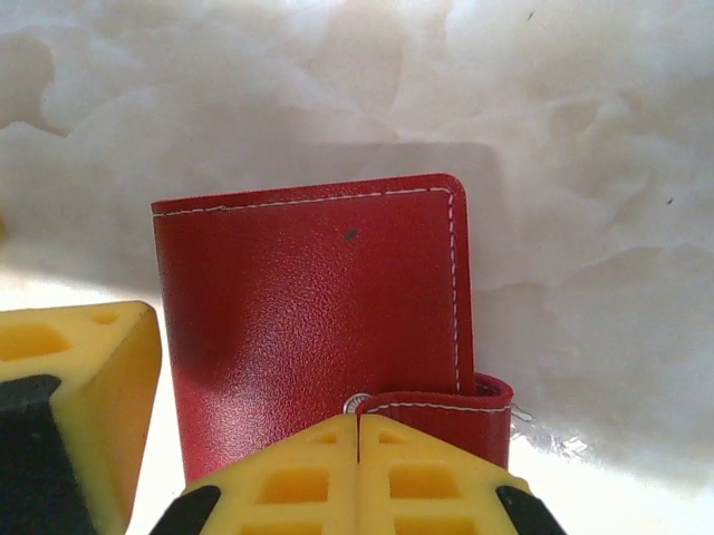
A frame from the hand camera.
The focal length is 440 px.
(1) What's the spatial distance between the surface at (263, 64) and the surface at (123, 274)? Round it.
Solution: ~7 cm
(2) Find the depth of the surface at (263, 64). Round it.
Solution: ~11 cm
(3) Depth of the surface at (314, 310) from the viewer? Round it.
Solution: ~10 cm
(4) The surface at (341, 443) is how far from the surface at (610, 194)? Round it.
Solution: ~8 cm
